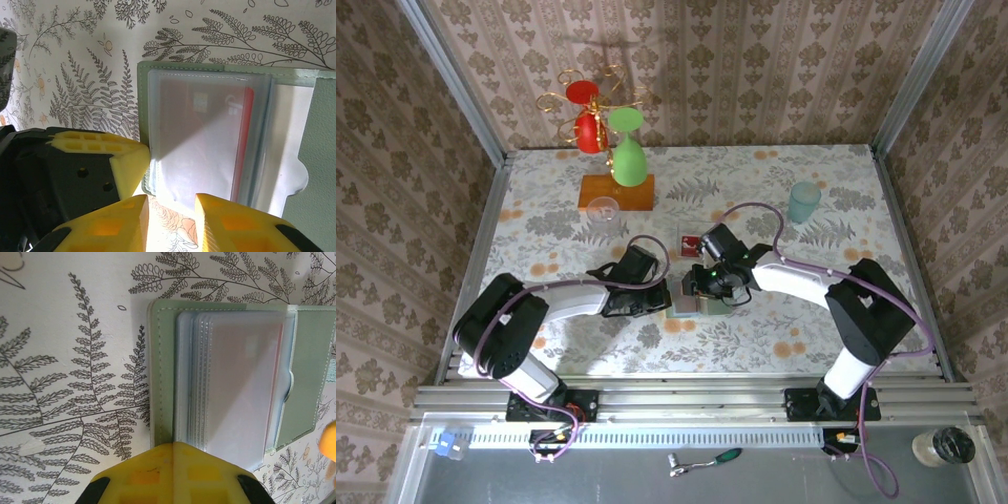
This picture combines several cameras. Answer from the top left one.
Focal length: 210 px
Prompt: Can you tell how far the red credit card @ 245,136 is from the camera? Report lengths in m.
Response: 0.105

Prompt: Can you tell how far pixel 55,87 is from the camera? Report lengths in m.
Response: 0.219

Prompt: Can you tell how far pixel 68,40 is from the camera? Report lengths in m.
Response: 0.186

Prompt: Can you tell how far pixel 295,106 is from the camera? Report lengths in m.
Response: 0.093

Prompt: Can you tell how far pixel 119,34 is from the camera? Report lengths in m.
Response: 0.151

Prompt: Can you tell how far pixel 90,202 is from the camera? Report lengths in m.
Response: 0.117

